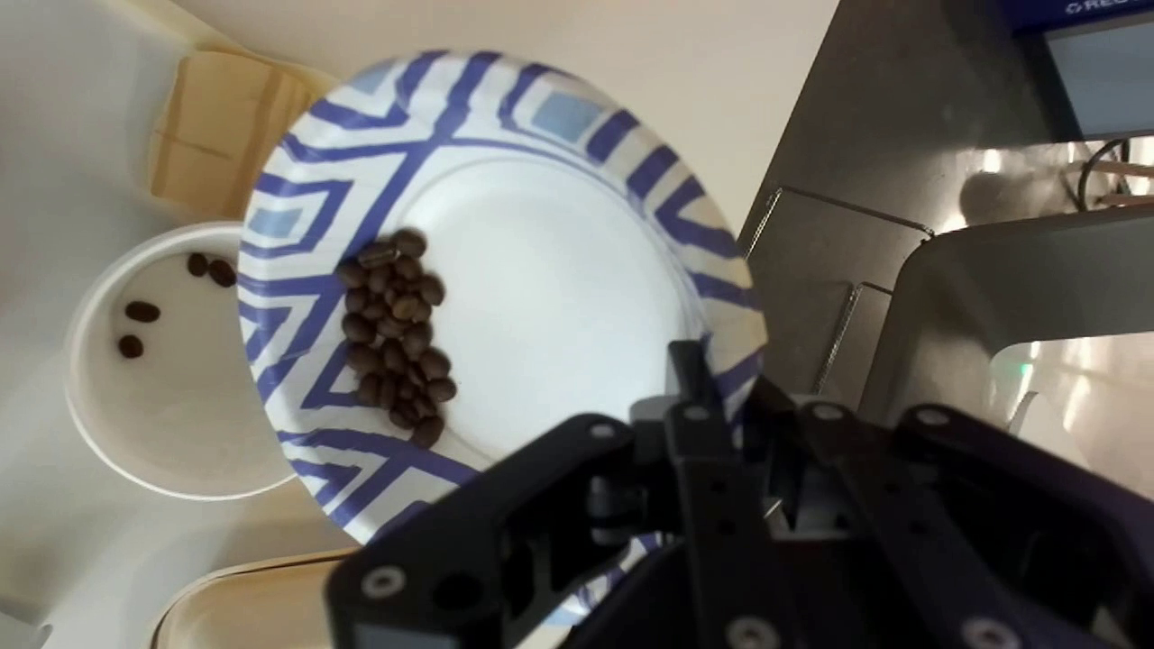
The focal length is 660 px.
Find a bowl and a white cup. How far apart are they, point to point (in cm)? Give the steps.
Bowl: at (559, 297), depth ≈ 20.3 cm
White cup: at (180, 434), depth ≈ 24.8 cm
Offset in the image plane ≈ 15.1 cm
Depth offset = 24.8 - 20.3 = 4.5 cm
Total distance = sqrt(offset in the image plane^2 + depth offset^2) = sqrt(15.1^2 + 4.5^2) = 15.8 cm
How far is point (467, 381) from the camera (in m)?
0.222
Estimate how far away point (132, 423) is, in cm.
22.7
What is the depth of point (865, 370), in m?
2.074
